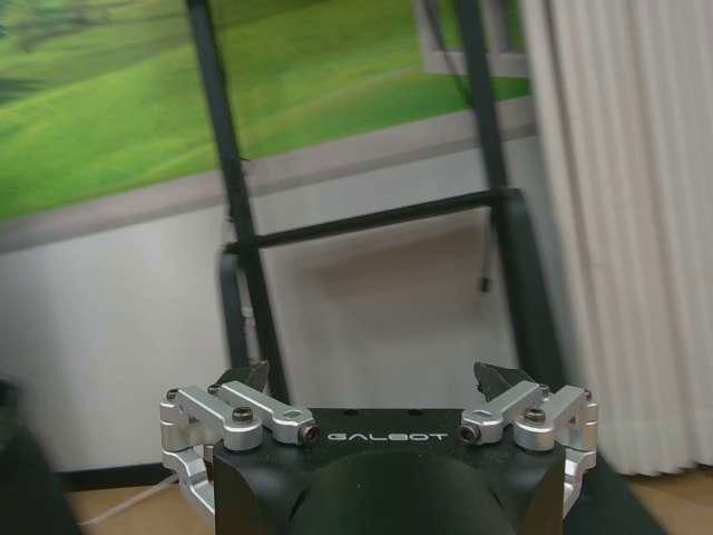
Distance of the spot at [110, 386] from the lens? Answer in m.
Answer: ~1.165m
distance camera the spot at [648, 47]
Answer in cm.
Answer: ~74.1cm
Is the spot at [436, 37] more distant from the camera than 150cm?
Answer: no
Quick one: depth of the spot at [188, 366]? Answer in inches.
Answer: ~44.1in
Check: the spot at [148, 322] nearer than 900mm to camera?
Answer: no
